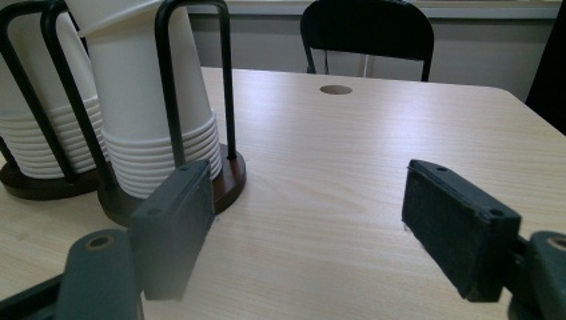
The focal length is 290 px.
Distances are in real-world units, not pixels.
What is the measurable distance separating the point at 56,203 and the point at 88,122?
0.077m

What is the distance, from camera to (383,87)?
1.486ft

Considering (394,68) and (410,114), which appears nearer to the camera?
(410,114)

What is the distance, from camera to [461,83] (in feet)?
4.531

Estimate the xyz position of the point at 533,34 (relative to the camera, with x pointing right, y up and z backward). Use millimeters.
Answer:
(1048, 526, -1205)

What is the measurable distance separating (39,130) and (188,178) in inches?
7.07

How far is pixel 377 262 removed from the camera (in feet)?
0.537

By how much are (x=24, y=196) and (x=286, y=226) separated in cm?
19.5

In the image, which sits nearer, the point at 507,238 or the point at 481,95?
the point at 507,238

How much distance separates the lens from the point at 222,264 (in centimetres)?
16.3

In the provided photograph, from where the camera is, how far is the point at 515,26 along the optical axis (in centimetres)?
121.1

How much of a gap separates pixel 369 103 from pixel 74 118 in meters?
0.326

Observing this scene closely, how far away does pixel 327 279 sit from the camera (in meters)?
0.154

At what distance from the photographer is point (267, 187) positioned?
0.226 metres

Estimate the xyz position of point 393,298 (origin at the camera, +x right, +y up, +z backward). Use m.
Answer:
(0.055, -0.069, -0.144)

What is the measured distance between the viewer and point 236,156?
0.798ft

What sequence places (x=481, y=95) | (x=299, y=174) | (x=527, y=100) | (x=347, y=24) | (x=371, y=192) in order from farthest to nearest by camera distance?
(x=527, y=100) > (x=347, y=24) > (x=481, y=95) > (x=299, y=174) > (x=371, y=192)
